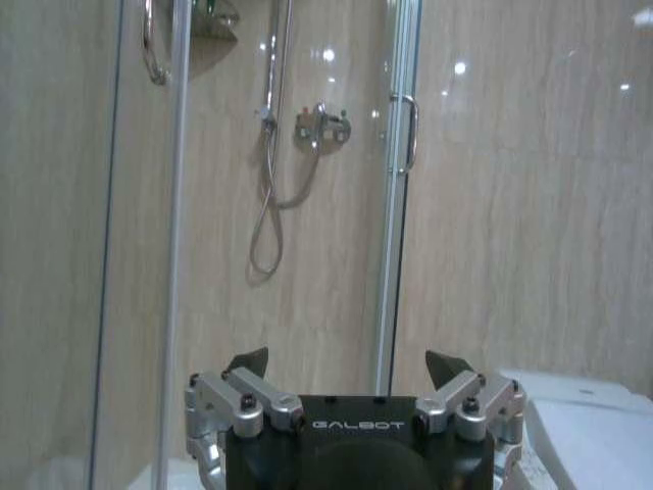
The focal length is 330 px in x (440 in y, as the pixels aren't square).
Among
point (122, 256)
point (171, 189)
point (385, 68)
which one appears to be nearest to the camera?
point (171, 189)

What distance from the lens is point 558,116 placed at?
122.4cm

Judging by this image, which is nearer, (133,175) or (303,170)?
(133,175)

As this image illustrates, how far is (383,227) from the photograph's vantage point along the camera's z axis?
857mm

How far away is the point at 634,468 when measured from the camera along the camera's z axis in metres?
0.781

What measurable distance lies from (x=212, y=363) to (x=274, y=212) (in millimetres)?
481

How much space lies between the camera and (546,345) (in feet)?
3.989

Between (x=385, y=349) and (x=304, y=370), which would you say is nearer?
(x=385, y=349)

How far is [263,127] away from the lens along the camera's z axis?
4.094 feet

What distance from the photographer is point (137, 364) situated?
3.611ft

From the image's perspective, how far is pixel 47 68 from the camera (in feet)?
2.089

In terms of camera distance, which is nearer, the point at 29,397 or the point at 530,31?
the point at 29,397

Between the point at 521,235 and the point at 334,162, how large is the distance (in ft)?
2.356

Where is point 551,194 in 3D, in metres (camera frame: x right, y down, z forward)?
(0.810, -0.141, 1.223)

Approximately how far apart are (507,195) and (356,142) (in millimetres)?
574

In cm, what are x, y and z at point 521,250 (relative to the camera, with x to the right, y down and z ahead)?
(70.1, 1.3, 122.3)

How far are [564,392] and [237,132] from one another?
125.2 centimetres

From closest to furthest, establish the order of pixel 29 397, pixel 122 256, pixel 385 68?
pixel 29 397
pixel 122 256
pixel 385 68

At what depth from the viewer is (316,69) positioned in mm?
1250

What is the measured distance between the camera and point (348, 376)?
1224 millimetres

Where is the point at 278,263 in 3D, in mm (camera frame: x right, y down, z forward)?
(-195, 49, 1240)

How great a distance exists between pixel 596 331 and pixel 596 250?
0.723 feet

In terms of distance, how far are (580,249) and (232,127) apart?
132.6 cm
